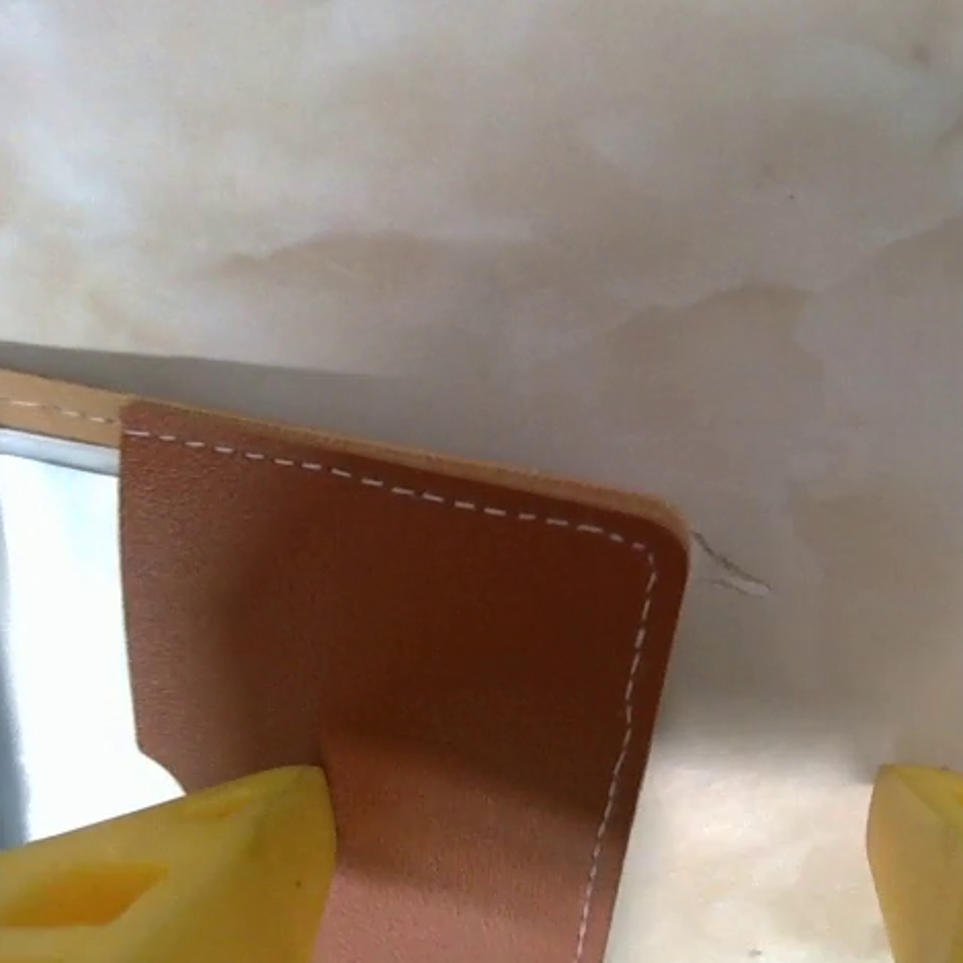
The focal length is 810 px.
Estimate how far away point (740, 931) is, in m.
0.109
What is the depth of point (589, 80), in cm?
7.4
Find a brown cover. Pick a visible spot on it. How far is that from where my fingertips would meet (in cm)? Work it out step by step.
Where the fingertips would meet: pixel (602, 805), depth ≈ 9.3 cm
Brown cover: pixel (443, 630), depth ≈ 8.4 cm
Forward = object depth − fingertip depth = 8.4 − 9.3 = -0.9 cm
Right of the fingertips ≈ -1.7 cm
Down from the fingertips ≈ -2.2 cm
Total distance = √(forward² + right² + down²) = √((-0.9)² + (-1.7)² + (-2.2)²) = 2.9 cm
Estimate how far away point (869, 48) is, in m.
0.072
